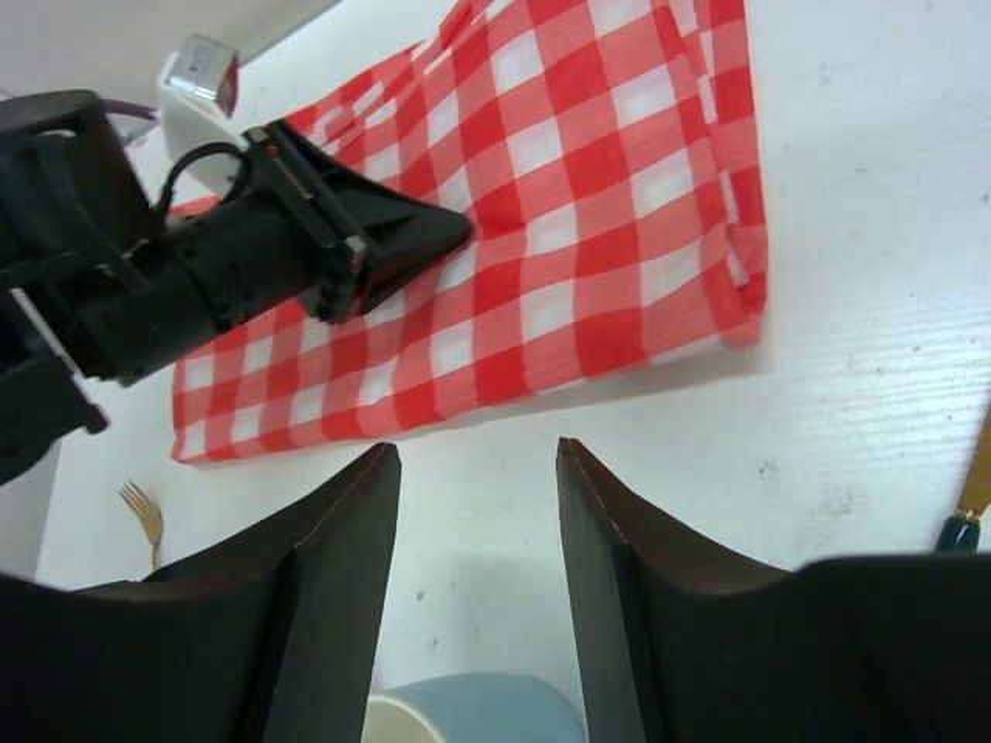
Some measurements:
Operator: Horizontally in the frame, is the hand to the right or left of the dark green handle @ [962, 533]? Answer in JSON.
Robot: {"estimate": "left"}
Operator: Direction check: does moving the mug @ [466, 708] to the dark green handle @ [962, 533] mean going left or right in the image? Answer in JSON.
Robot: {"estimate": "right"}
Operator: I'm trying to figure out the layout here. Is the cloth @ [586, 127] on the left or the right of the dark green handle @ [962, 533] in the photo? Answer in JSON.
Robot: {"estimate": "left"}
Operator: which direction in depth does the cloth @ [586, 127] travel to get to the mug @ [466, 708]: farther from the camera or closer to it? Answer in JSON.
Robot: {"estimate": "closer"}
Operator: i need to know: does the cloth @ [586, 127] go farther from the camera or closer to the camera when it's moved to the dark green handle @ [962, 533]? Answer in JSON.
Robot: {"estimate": "closer"}
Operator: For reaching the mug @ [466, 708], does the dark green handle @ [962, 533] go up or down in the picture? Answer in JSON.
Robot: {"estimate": "down"}
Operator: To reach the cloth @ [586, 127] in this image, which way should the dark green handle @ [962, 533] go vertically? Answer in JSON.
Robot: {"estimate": "up"}
